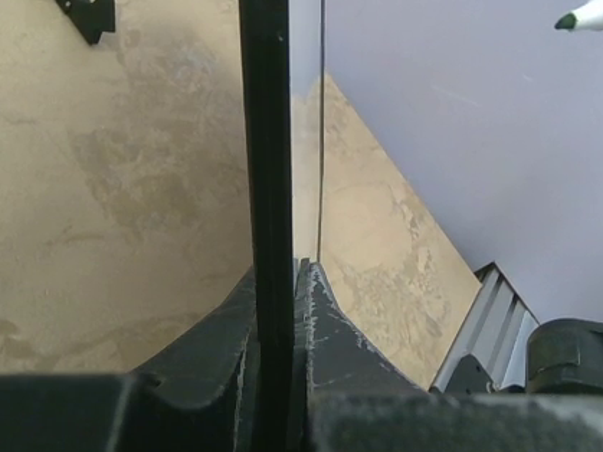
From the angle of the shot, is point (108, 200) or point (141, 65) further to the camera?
point (141, 65)

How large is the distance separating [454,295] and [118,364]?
38.8 cm

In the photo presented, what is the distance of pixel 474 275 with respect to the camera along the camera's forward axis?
2.131 feet

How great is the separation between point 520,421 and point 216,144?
42.3 centimetres

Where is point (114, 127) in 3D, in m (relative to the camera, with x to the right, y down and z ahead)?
(-0.126, -0.067, 0.378)

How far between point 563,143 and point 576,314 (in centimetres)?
20.8

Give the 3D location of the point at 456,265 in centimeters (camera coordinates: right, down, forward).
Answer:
(17.6, 4.4, 63.2)

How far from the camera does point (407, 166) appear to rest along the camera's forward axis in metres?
0.697

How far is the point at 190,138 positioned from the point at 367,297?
0.643ft

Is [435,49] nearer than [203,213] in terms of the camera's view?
No

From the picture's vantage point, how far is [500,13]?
59.1 centimetres

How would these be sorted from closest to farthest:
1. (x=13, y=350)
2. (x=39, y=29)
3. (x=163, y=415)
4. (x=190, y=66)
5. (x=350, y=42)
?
1. (x=163, y=415)
2. (x=13, y=350)
3. (x=39, y=29)
4. (x=190, y=66)
5. (x=350, y=42)

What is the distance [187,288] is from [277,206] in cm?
28.2

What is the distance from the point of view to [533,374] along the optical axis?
37.9 cm

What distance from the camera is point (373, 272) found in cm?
50.6

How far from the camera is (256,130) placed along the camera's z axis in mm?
74

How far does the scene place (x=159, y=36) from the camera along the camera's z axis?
0.465m

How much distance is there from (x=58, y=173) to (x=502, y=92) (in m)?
0.484

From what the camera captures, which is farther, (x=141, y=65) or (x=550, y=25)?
(x=550, y=25)

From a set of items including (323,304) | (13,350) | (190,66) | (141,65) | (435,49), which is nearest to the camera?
(323,304)

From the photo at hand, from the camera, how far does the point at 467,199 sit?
678 millimetres

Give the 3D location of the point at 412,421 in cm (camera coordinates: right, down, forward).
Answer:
(0.7, 1.2, 3.4)

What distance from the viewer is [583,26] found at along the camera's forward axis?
4.86 inches
